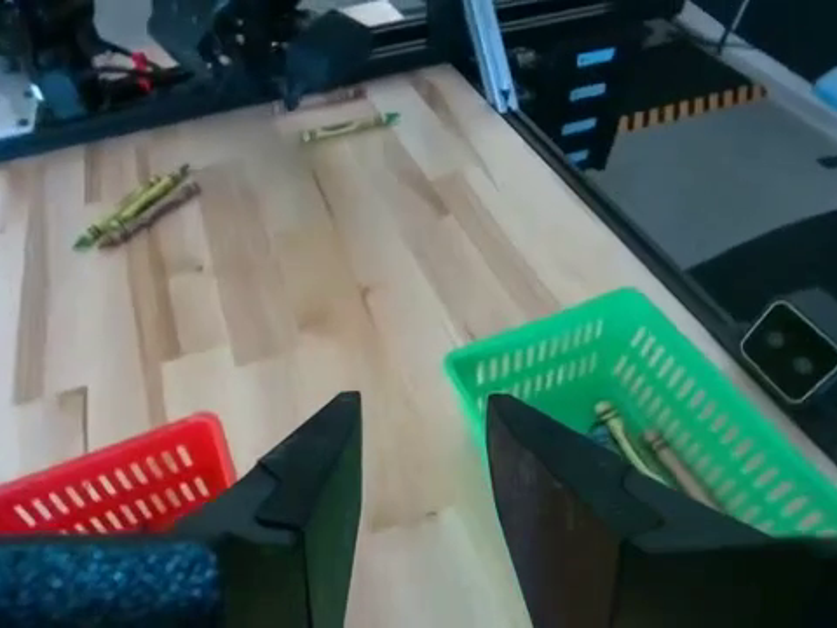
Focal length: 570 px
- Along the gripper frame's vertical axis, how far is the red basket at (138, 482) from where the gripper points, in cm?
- down: 10.1cm
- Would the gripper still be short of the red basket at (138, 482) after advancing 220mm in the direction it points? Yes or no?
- no
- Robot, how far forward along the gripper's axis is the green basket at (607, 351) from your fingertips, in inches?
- 7.1in
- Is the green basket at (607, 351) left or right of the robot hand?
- right
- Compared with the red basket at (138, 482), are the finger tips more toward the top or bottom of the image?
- top
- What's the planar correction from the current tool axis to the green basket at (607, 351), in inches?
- right: 4.5in, down: 2.5in
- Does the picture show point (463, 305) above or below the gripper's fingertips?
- above
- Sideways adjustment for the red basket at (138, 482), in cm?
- left: 11.8cm
